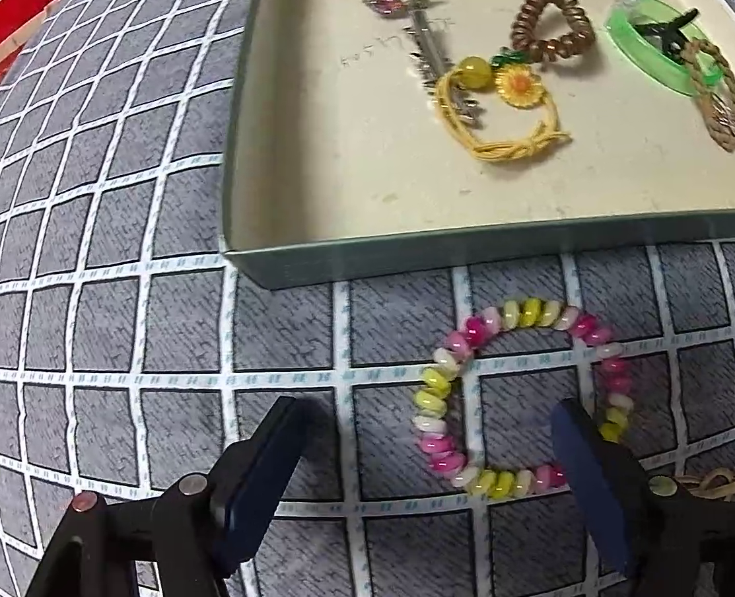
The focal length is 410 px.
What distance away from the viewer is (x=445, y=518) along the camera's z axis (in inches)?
4.46

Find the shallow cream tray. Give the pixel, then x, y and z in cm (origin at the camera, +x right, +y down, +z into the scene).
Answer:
(489, 244), at (3.5, -1.6, 11.2)

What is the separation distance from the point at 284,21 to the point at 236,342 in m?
0.15

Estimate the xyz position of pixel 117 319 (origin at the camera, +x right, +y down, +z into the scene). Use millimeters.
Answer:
(-100, 8, 139)

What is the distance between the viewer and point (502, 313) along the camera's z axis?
12.4cm

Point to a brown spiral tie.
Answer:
[551,25]

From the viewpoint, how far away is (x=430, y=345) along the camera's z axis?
127 mm

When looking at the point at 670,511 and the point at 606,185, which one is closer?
the point at 670,511

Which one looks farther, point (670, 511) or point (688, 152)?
point (688, 152)

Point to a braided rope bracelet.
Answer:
[723, 102]

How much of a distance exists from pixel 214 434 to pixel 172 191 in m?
0.10

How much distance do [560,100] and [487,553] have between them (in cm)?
17.7

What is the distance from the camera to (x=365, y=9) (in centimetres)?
16.8

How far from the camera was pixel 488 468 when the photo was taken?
0.379ft

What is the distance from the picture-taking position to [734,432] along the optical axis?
10.7cm

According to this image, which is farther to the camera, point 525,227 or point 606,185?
point 606,185

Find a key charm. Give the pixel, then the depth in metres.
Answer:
(416, 22), 0.150 metres

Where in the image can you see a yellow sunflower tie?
(503, 107)

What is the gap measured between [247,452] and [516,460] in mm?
81

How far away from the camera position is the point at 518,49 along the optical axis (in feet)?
0.47

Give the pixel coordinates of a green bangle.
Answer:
[634,50]

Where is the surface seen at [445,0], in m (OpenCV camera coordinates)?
(0.034, -0.154, 0.167)

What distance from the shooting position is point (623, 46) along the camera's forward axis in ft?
0.48
